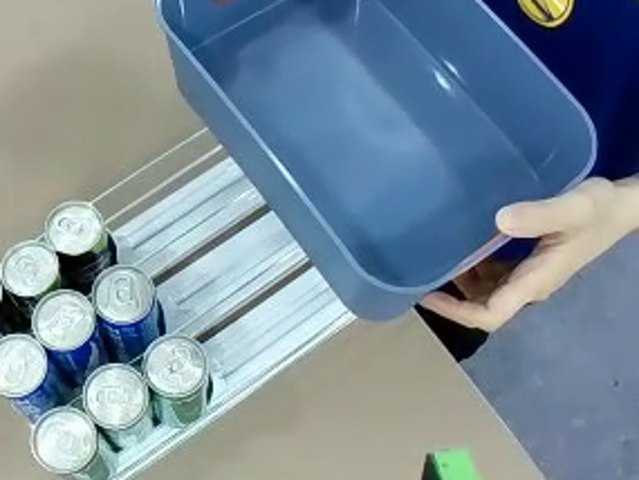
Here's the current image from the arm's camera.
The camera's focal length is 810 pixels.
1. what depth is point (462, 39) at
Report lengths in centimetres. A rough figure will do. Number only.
58
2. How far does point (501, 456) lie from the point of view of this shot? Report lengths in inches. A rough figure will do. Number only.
30
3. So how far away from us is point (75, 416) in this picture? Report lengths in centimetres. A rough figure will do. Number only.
59
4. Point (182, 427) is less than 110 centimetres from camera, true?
yes
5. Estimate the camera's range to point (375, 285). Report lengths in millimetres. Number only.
477
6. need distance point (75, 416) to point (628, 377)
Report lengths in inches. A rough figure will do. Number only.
59
